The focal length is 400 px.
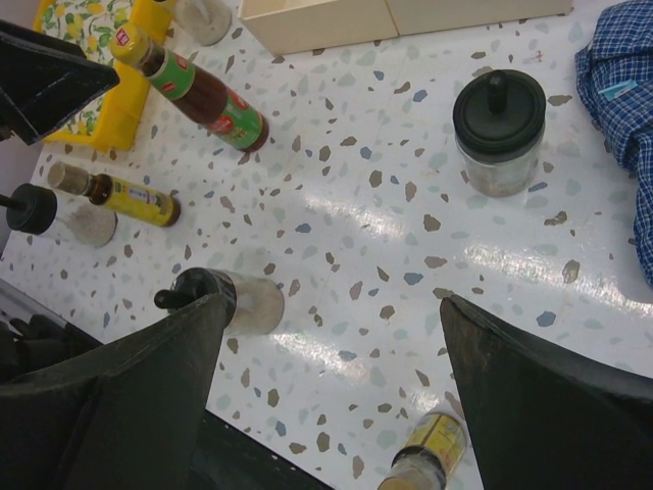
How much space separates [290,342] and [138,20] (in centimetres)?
48.5

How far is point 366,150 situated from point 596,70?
217 millimetres

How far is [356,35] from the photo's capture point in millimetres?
450

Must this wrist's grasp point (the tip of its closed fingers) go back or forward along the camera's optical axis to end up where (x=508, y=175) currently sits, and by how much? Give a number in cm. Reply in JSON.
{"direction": "forward", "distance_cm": 16.9}

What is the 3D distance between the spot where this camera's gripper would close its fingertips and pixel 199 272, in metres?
0.241

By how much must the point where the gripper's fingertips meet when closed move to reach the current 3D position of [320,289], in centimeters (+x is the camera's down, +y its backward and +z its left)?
(2.3, -28.2, 1.3)

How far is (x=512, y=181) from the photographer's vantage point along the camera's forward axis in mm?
334

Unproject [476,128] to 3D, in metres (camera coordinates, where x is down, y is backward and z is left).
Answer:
(-0.087, -0.284, -0.101)

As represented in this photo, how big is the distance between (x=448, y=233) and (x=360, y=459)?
0.234 meters

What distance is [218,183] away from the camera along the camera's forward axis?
0.513 m

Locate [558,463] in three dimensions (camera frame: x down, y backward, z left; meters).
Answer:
(0.038, -0.070, -0.040)

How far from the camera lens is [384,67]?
0.447 m

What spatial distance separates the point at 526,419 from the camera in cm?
8.1

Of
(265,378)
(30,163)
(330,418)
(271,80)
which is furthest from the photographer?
(30,163)

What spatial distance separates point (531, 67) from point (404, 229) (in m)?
0.196

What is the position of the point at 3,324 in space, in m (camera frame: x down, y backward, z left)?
(0.089, -0.486, 0.406)

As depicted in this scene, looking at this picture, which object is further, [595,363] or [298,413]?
[298,413]

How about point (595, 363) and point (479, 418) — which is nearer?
point (595, 363)

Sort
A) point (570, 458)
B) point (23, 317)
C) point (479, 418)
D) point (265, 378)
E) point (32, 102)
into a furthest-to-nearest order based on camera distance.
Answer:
1. point (23, 317)
2. point (265, 378)
3. point (32, 102)
4. point (479, 418)
5. point (570, 458)

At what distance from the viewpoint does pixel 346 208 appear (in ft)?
1.430

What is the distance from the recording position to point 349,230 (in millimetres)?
430

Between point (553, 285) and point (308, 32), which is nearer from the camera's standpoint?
point (553, 285)

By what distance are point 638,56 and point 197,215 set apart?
1.559 ft

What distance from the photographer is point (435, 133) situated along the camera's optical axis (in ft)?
1.346

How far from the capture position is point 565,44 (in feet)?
1.228

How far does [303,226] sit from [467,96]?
0.225m

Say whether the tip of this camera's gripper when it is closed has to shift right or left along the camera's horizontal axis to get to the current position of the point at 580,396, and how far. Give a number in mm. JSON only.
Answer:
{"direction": "right", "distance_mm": 40}
